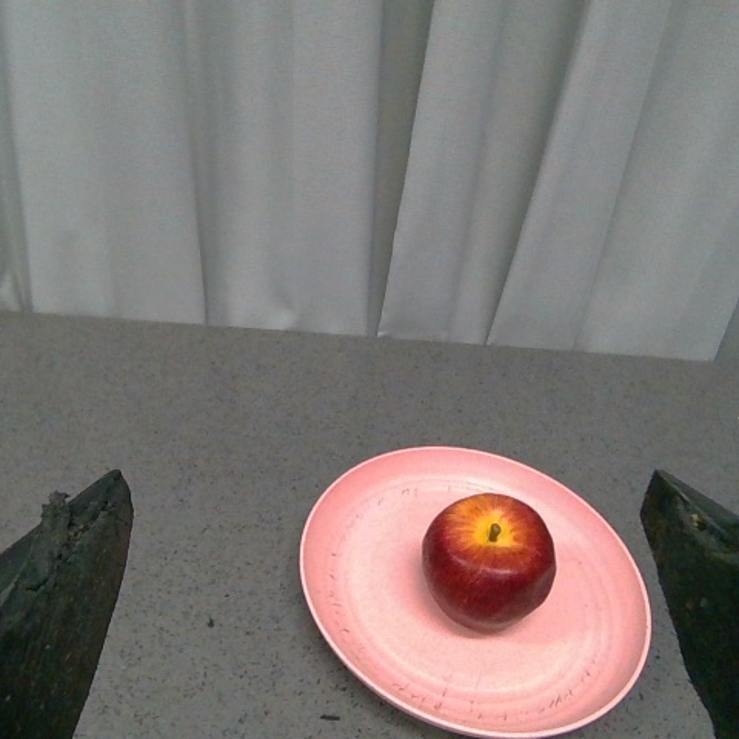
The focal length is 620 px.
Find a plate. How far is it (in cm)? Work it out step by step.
Pixel: (542, 678)
Edge pixels: (311, 511), (637, 674)
Apparent size = sqrt((637 - 311)^2 + (674 - 511)^2) = 364 px
Physical size ≈ 22.3 cm
Depth = focal length * physical size / apparent size = 620 * 22.3 / 364 = 38.0 cm
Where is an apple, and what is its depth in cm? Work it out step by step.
Pixel: (487, 550)
Edge pixels: (459, 501), (518, 619)
Apparent size = sqrt((518 - 459)^2 + (619 - 501)^2) = 132 px
Physical size ≈ 7.6 cm
Depth = focal length * physical size / apparent size = 620 * 7.6 / 132 = 35.7 cm
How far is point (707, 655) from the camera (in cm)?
8.4
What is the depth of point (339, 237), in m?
0.65
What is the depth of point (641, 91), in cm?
55.0
